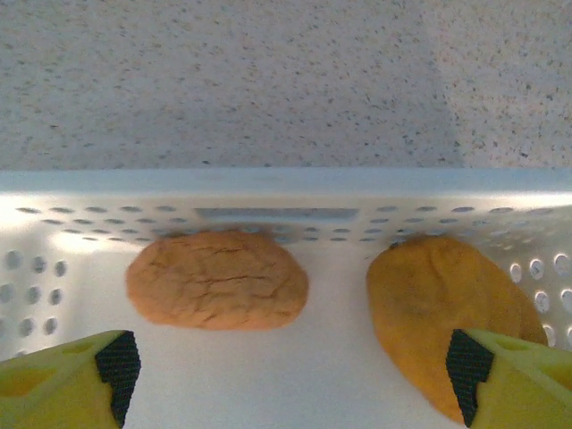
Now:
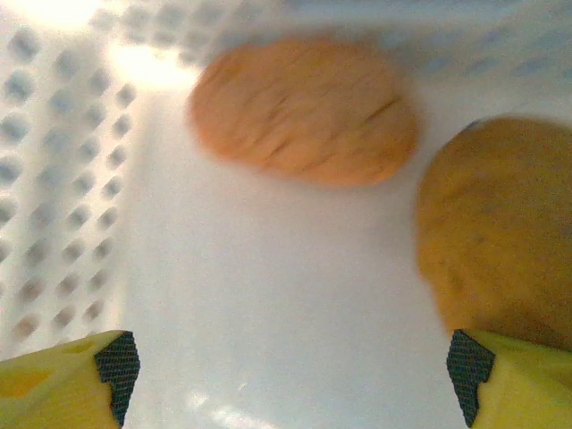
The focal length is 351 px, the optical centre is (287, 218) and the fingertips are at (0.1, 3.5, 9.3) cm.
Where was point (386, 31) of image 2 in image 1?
[275, 228]
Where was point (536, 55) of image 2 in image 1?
[372, 235]
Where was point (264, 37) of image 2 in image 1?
[187, 232]
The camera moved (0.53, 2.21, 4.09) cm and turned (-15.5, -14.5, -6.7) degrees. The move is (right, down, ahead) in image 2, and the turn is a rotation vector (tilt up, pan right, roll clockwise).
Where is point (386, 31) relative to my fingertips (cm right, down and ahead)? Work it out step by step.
Same point in image 1: (275, 228)
Lens distortion: small
With the camera's turn undone = (275, 228) rotated by (15.5, 14.5, 6.7) degrees = (371, 134)
Parallax in y = 134 - 31 = 103 px
Pixels from centre = 134 - 218 = -84 px
Depth = (focal length · move down - pixels from centre · move ahead) / parallax = (351 · 2.21 - (-84) · 4.09) / 103 = (775.71 - (-343.56)) / 103 = 1119.27 / 103 = 10.9 cm
Right of the camera = (x - centre x) · depth / focal length = (386 - 287) · 10.9 / 351 = 3.1 cm
Down from the camera = (y - centre y) · depth / focal length = (31 - 218) · 10.9 / 351 = -5.8 cm
From the fingertips = (right, down, depth) - fingertips = (3.1, -5.8, 10.9) - (0.1, 3.5, 9.3) = (3.0, -9.3, 1.6) cm
Between the fingers? no
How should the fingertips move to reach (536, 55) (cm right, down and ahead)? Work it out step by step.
Same point in image 1: (372, 235)
Lens distortion: small
With the camera's turn undone = (372, 235) rotated by (15.5, 14.5, 6.7) degrees = (481, 152)
Parallax in y = 152 - 55 = 97 px
Pixels from centre = 152 - 218 = -66 px
Depth = (focal length · move down - pixels from centre · move ahead) / parallax = (351 · 2.21 - (-66) · 4.09) / 97 = (775.71 - (-269.94)) / 97 = 1045.65 / 97 = 10.8 cm
Right of the camera ≈ 7.8 cm
Down from the camera ≈ -5.1 cm
From the fingertips = (right, down, depth) - fingertips = (7.8, -5.1, 10.8) - (0.1, 3.5, 9.3) = (7.7, -8.6, 1.5) cm
Between the fingers? no
